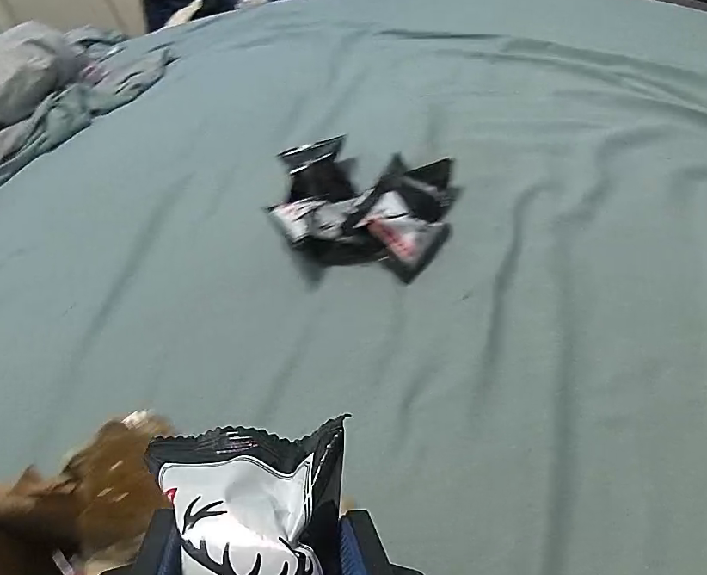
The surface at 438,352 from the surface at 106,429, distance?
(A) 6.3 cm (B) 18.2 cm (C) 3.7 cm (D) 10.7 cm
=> (B)
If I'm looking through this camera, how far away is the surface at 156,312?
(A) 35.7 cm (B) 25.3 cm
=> (A)
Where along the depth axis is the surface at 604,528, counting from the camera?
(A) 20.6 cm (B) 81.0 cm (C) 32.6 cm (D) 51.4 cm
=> (A)
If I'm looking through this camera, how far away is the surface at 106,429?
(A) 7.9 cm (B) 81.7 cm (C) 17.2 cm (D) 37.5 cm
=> (C)
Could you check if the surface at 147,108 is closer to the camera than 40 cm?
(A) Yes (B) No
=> (B)
